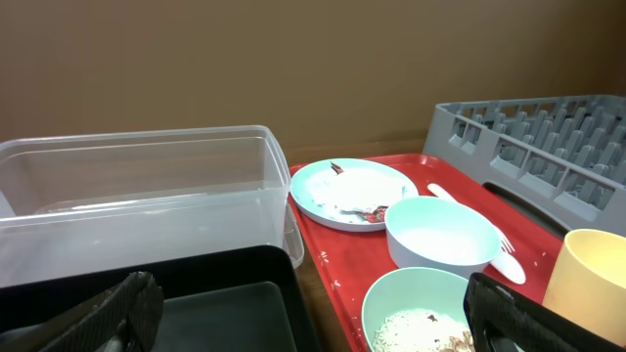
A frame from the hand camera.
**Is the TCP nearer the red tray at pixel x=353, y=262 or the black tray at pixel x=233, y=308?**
closer: the black tray

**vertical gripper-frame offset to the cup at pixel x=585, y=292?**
11.6 centimetres down.

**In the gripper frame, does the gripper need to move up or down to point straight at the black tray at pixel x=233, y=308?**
Shift down.

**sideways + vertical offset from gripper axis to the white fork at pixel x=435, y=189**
It's 18.9 centimetres right and 16.2 centimetres down in the gripper's frame.

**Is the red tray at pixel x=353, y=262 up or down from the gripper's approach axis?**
To aim directly at the red tray at pixel x=353, y=262, the end effector must shift, in its own frame, down.

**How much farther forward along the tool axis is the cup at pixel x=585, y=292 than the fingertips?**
It's 10.9 centimetres.

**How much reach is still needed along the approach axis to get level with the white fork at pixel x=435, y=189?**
Approx. 36.4 centimetres.

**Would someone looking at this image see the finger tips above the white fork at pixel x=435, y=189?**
No.

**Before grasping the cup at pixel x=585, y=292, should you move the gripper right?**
Yes

